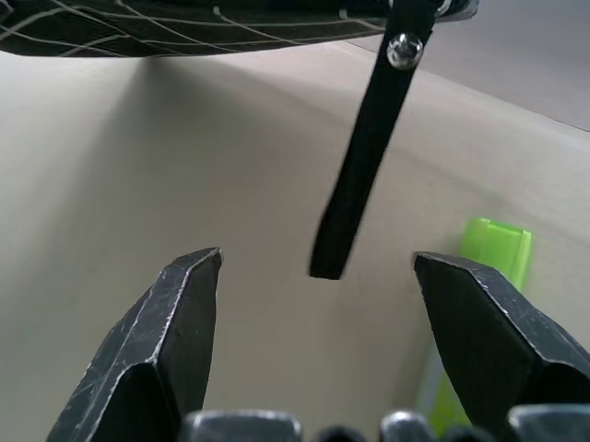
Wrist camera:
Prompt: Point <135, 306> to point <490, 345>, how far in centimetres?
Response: 6.7 cm

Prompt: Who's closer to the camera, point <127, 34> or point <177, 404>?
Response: Point <177, 404>

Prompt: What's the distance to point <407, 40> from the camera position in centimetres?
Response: 7.7 cm

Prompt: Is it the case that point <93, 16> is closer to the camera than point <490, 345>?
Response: No

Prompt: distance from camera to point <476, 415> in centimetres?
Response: 7.0 cm

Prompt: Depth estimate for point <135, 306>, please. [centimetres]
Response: 6.7 cm

